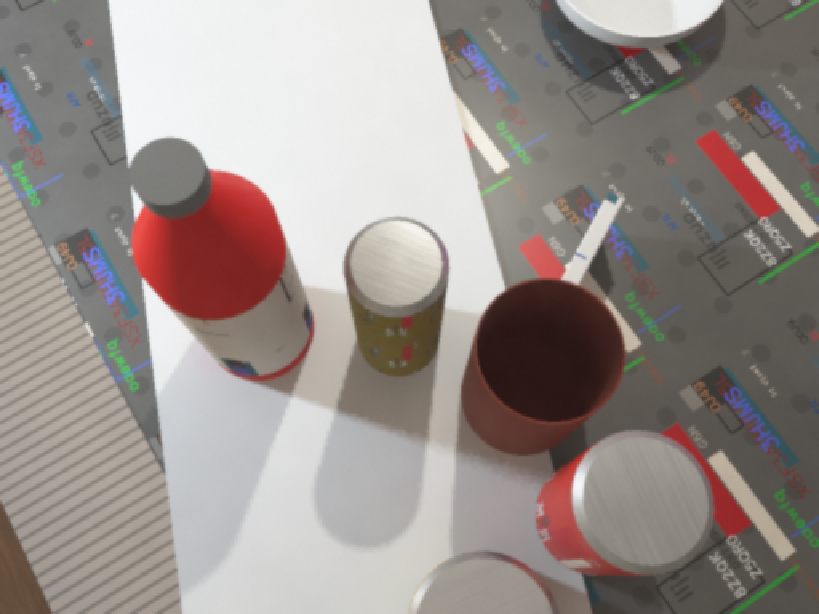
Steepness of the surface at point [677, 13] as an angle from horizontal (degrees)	35 degrees
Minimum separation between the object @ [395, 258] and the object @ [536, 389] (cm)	2.1 centimetres
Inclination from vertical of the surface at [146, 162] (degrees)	90 degrees
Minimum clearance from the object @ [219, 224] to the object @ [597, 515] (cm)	16.9 centimetres
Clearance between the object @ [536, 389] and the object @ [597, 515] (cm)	1.3 centimetres
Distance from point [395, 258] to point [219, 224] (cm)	9.1 centimetres
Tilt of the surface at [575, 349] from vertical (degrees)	0 degrees
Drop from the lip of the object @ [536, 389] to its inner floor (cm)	10.5 centimetres
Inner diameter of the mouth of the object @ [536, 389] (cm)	7.4 centimetres
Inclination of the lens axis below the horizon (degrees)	72 degrees
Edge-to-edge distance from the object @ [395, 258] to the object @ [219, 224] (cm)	2.8 centimetres
